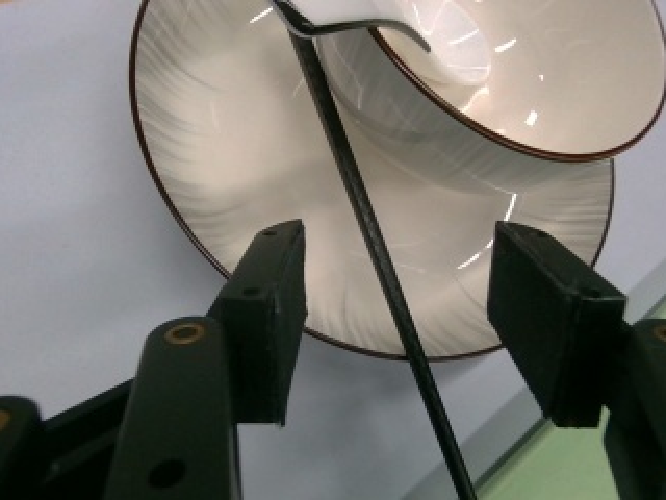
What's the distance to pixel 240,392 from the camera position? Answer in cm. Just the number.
7.7
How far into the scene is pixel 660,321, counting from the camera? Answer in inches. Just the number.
2.8
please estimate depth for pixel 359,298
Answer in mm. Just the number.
157
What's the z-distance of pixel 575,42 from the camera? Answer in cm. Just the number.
16.7
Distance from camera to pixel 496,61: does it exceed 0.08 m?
yes
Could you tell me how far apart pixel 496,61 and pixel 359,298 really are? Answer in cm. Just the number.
11.6
